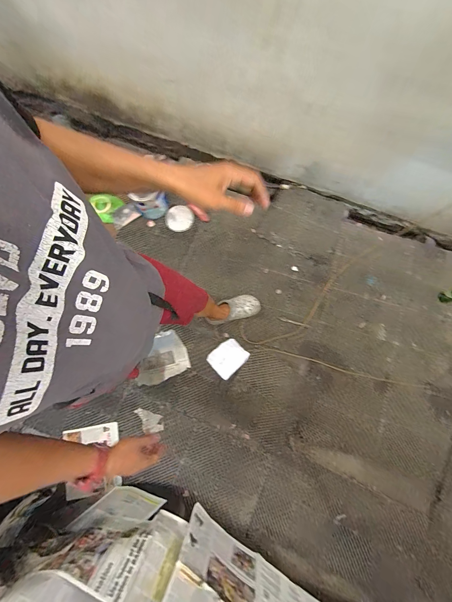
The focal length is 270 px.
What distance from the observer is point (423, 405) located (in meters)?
1.328

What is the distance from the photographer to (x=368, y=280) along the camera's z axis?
4.872ft

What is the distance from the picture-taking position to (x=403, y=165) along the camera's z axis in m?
1.206

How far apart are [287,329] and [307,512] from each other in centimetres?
87.9

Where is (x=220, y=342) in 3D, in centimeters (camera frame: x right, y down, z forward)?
(-2.7, 22.3, 141.7)

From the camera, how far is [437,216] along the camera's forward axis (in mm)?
1371

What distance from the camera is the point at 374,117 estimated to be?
1093 mm

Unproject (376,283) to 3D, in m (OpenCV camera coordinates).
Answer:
(0.833, -0.097, 1.482)

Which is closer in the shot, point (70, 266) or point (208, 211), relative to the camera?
point (70, 266)

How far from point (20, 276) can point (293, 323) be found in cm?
132.4

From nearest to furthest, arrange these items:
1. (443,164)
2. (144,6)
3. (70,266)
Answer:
(70,266), (144,6), (443,164)

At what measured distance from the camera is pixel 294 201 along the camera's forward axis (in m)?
1.545

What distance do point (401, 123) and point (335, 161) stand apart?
29.8 centimetres

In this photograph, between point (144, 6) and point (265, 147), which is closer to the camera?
point (144, 6)

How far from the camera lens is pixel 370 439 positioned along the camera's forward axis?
4.303 ft

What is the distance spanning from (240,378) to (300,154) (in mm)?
1168

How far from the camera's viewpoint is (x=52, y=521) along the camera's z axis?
3.372 ft

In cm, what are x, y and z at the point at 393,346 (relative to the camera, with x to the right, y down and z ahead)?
(88.5, 24.1, 141.2)

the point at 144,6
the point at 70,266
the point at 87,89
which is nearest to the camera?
the point at 70,266

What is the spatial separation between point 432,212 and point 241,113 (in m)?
1.065

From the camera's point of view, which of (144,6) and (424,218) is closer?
(144,6)

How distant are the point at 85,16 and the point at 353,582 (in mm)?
2668

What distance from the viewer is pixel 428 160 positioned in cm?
114.0
